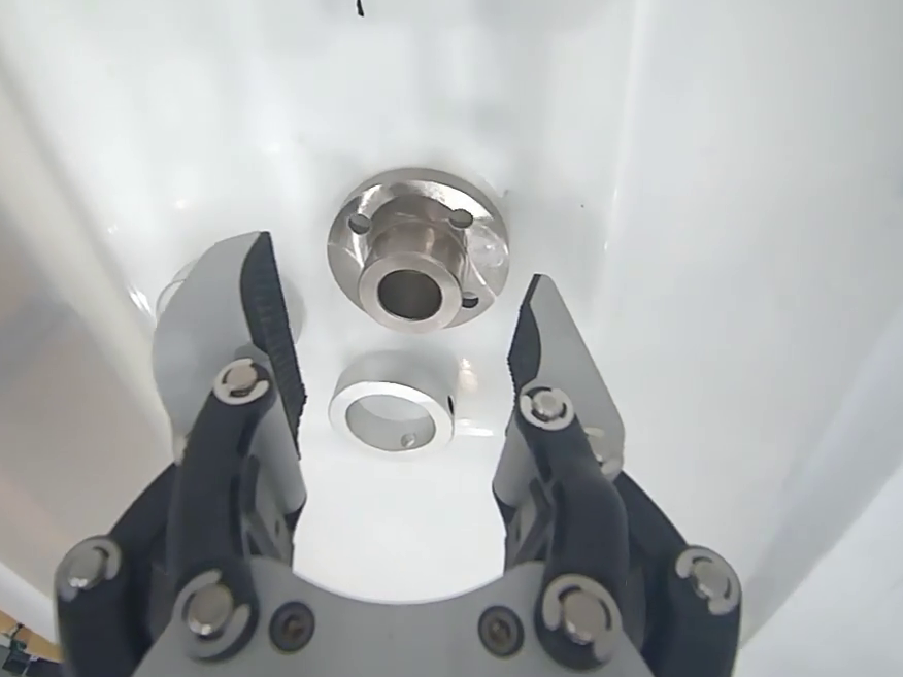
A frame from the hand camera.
How wide is the metal flanged hub from the gripper's point of view? Tell me briefly. 6 centimetres wide.
Depth estimate for the metal flanged hub, please. Tell me briefly. Around 13 centimetres.
